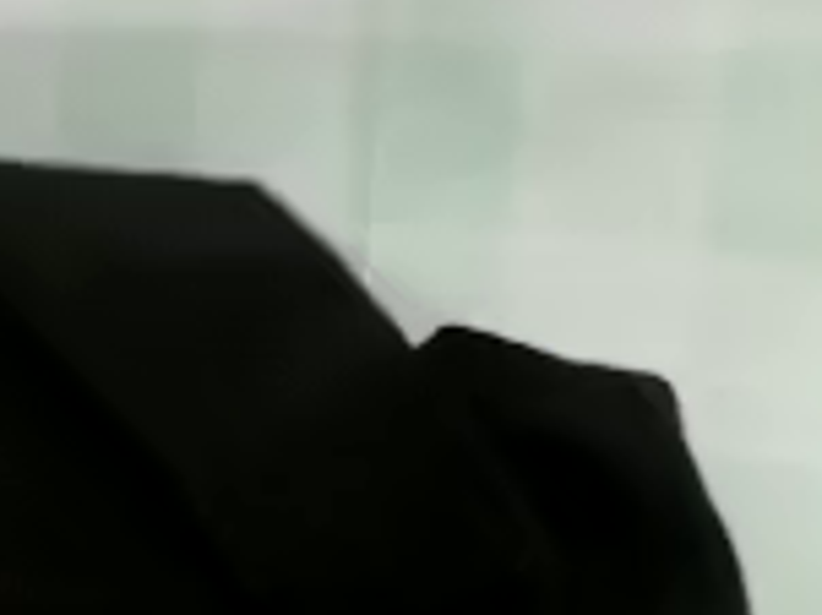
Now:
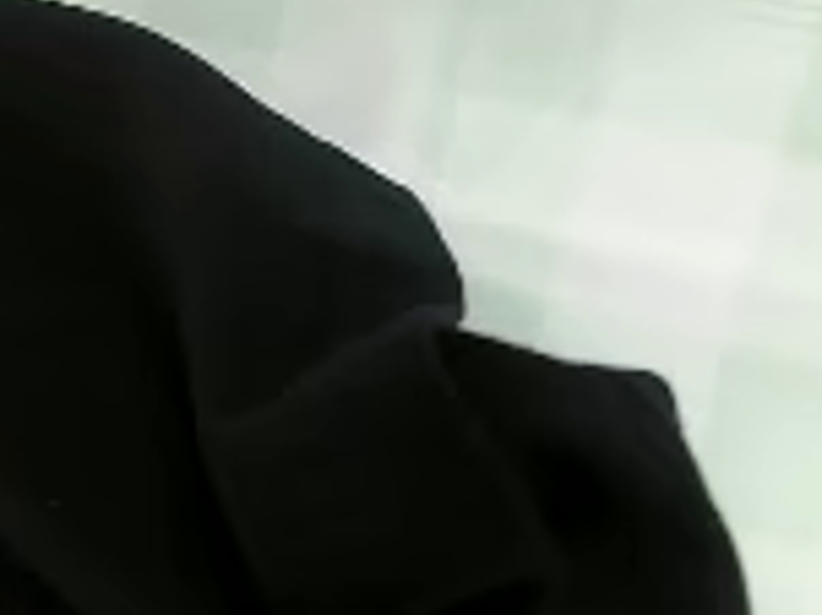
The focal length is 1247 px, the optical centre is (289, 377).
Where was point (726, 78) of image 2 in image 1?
[647, 175]
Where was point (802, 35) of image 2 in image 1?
[717, 122]
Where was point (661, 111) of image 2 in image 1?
[586, 215]
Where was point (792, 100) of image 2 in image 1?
[717, 190]
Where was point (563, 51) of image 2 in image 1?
[479, 165]
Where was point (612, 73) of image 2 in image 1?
[531, 182]
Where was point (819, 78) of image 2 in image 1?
[741, 164]
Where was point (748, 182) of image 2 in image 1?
[685, 278]
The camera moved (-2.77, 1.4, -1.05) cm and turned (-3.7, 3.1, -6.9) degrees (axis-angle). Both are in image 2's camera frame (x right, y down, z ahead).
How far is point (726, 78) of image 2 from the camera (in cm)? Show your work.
In image 1: (647, 175)
Lens distortion: small
With the camera's turn undone = (647, 175) rotated by (3.7, -3.1, 6.9) degrees = (605, 136)
Disparity in x = 605 - 726 = -121 px
Pixels from centre = 605 - 289 = 316 px
Depth = (focal length * move right - pixels from centre * move ahead) / disparity = (1247 * (-2.77) - 316 * (-1.05)) / (-121) = (-3454.19 - (-331.8)) / (-121) = -3122.39 / (-121) = 25.8 cm
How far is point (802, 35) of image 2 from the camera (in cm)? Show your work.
In image 1: (717, 122)
Lens distortion: small
With the camera's turn undone = (717, 122) rotated by (3.7, -3.1, 6.9) degrees = (680, 92)
Disparity in x = 680 - 802 = -122 px
Pixels from centre = 680 - 289 = 391 px
Depth = (focal length * move right - pixels from centre * move ahead) / disparity = (1247 * (-2.77) - 391 * (-1.05)) / (-122) = (-3454.19 - (-410.55)) / (-122) = -3043.64 / (-122) = 24.9 cm
